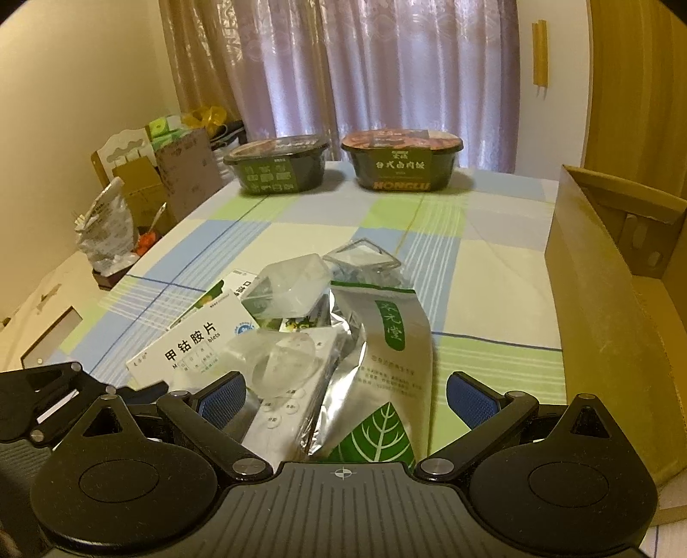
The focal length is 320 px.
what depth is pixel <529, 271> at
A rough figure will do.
34 centimetres
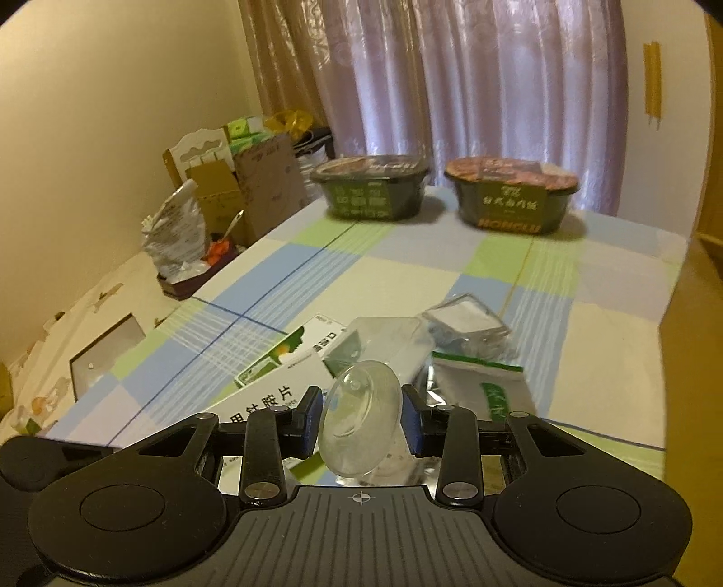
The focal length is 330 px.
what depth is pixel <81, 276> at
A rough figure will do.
119 centimetres
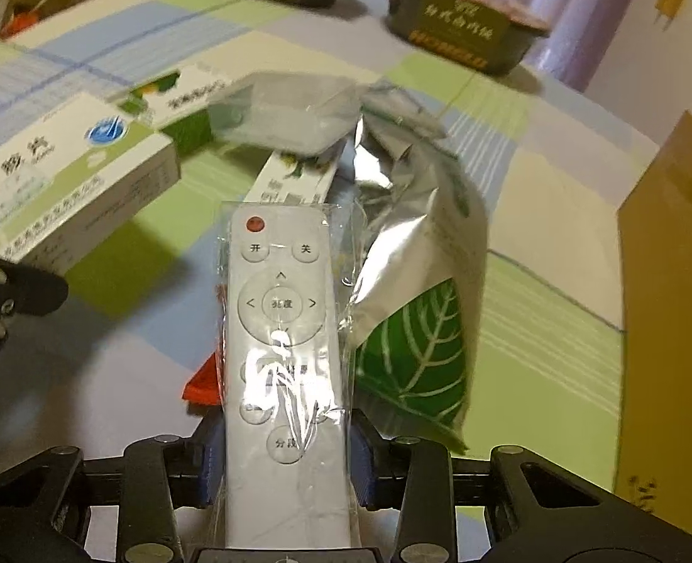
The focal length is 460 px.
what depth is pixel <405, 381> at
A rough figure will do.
19 centimetres
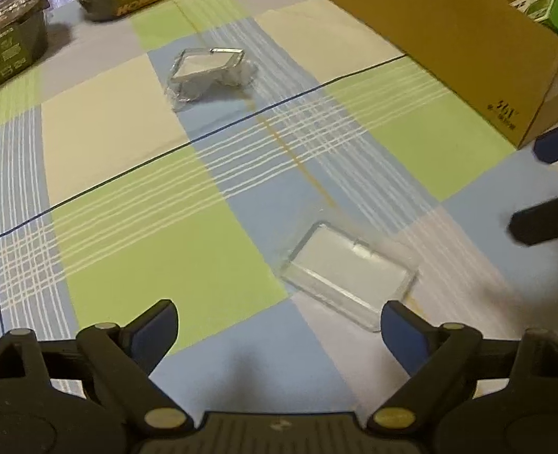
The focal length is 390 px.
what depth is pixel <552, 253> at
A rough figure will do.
27 centimetres
